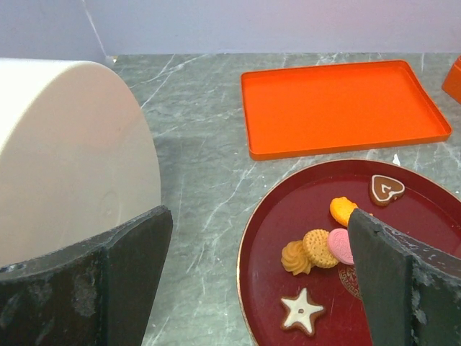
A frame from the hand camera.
1. How far am I from the star at (302,310), measured at the fingertips (millimetres)? Roughly is fine.
About 220 mm
2. How far forward, along the gripper's axis, is the dark red plate at (428,214) from the tips of the jaws (millimetres)? Roughly is fine.
About 138 mm
3. How much do the fingers need to go left or right to get in line with the dark red plate at (428,214) (millimetres)? Roughly is fine.
211 mm right
